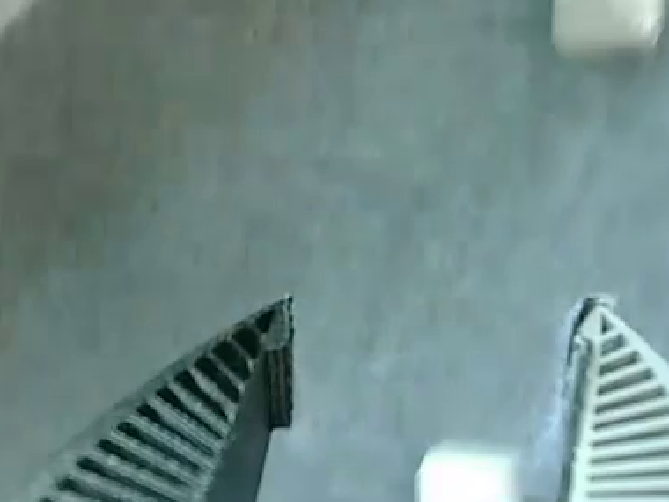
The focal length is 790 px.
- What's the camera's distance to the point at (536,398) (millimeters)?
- 268 millimeters
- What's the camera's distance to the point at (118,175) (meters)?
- 0.340 meters
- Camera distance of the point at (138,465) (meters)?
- 0.095 meters
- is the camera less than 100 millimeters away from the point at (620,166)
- no
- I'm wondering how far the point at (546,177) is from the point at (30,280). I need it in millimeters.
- 234 millimeters
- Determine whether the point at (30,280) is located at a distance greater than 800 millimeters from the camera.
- no
